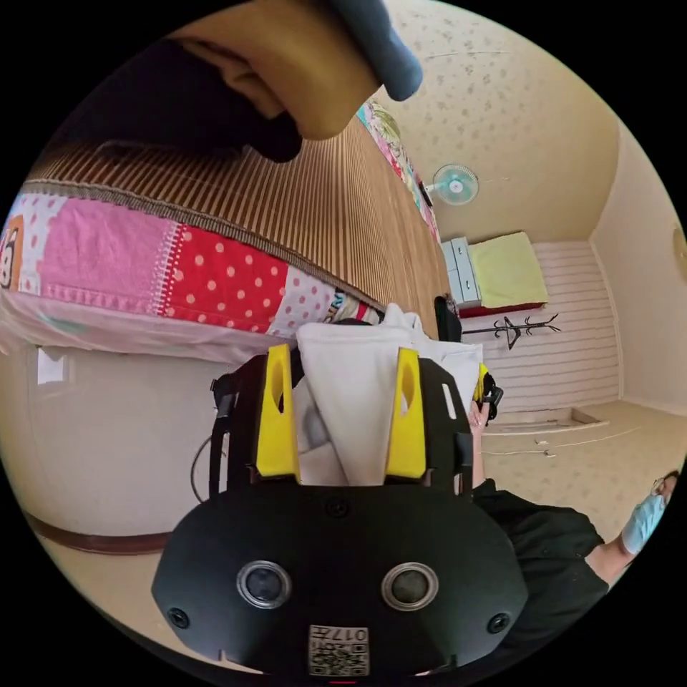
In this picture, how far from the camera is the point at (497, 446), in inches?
Around 50.4 in
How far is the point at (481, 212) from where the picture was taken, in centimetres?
Around 172.0 cm
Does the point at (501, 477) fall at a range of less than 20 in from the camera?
No
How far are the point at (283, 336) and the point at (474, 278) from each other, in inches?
Around 104.9 in
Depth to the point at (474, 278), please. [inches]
Around 84.0 in
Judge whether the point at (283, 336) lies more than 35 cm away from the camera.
No
